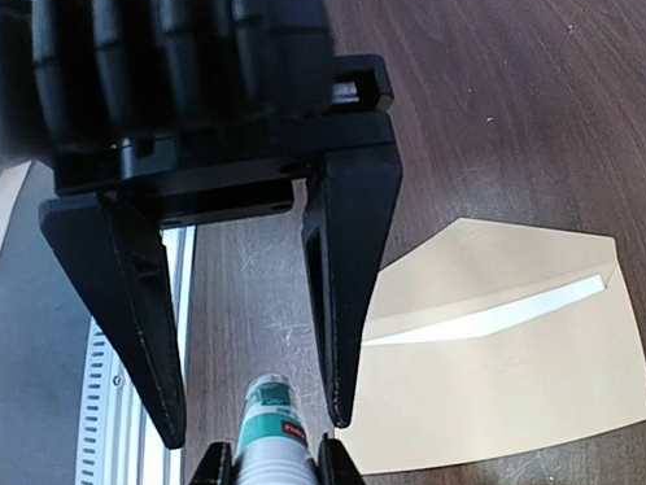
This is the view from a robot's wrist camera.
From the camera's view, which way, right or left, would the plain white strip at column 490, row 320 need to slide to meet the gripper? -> left
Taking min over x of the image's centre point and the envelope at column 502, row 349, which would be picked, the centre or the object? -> the centre
